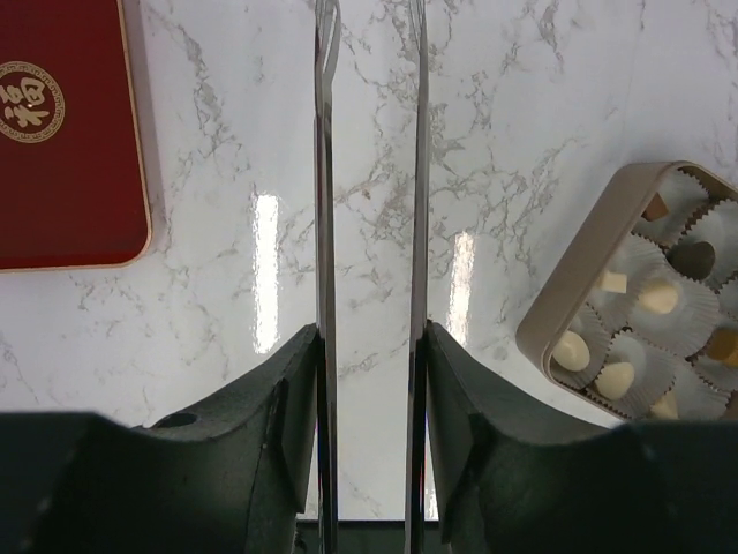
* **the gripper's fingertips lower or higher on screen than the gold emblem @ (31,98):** lower
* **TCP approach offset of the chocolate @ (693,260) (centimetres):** 15.8
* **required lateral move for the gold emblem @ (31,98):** left
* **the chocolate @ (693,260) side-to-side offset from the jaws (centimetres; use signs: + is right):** 25.6
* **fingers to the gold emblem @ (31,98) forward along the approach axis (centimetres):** 22.6
